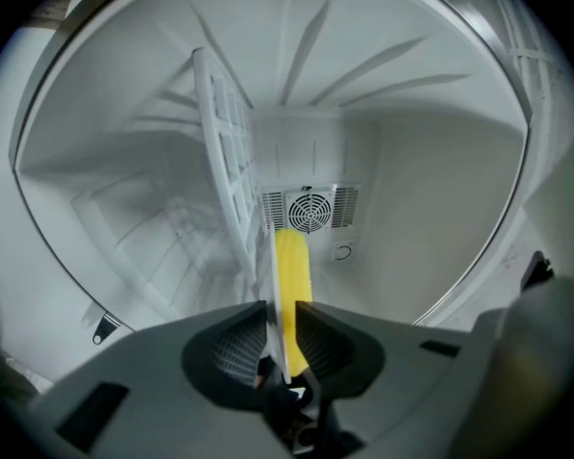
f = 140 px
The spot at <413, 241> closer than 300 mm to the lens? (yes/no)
yes

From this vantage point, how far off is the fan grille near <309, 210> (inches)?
10.3 in

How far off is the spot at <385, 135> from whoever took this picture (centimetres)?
19.1 cm

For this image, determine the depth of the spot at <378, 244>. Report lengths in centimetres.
26.6 cm

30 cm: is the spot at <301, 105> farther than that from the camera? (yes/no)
no

